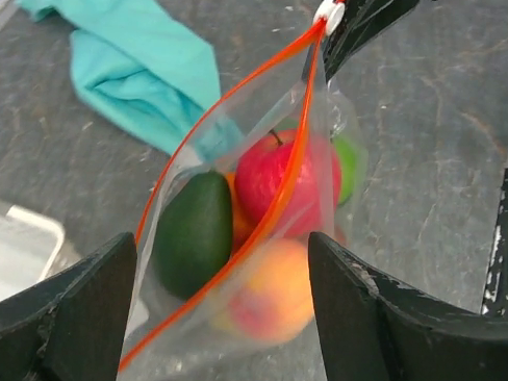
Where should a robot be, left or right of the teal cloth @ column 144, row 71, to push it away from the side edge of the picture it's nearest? Left
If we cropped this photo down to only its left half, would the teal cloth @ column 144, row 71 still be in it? Yes
